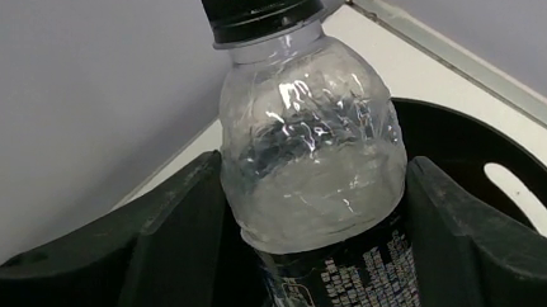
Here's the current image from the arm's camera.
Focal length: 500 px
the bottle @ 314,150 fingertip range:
0.03 m
